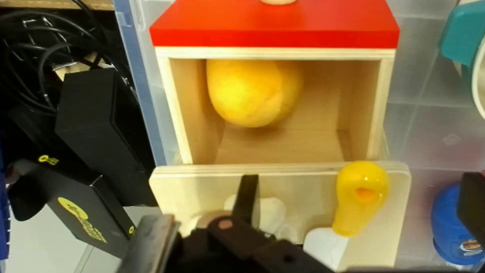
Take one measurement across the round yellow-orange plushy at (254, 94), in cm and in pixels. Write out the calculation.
Physical size ≈ 5.8 cm
Endpoints: (208, 93), (301, 95)
Size in pixels = sqrt((301 - 208)^2 + (95 - 93)^2) = 93 px
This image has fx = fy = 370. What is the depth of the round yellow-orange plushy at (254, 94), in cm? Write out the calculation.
Depth = focal length * physical size / size in pixels = 370 * 5.8 / 93 = 23.1 cm
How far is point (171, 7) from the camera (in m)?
0.192
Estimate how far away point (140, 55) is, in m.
0.290
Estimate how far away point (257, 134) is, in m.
0.299
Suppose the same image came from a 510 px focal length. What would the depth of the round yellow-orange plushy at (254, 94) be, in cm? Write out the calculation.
Depth = focal length * physical size / size in pixels = 510 * 5.8 / 93 = 31.8 cm
